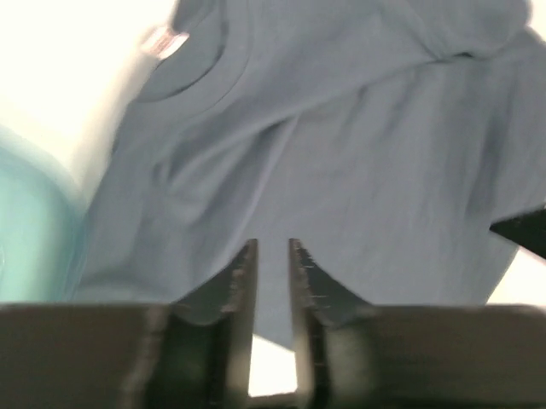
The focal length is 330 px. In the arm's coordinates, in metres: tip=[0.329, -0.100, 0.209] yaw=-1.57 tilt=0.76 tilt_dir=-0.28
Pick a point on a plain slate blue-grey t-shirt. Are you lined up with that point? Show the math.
Plain slate blue-grey t-shirt: pixel (367, 129)
Spot straight below the gripper: (225, 196)
Gap right in the picture ≈ 0.155 m
Gap up in the picture ≈ 0.068 m
Picture right, in the arm's axes = (cos(yaw), sin(yaw)) = (cos(-1.57), sin(-1.57)) = (0.001, -1.000)
Picture up, in the arm's axes = (-sin(yaw), cos(yaw)) = (1.000, 0.001)
Move = gap right * picture right + gap up * picture up = 0.155 * (0.001, -1.000) + 0.068 * (1.000, 0.001) = (0.068, -0.155) m
Goal = tip + move = (0.329, -0.100) + (0.068, -0.155) = (0.397, -0.255) m
Distance to move = sqrt(0.068^2 + (-0.155)^2) = 0.169 m
Lined up (within 0.02 m)? 0.169 >= 0.02, so no
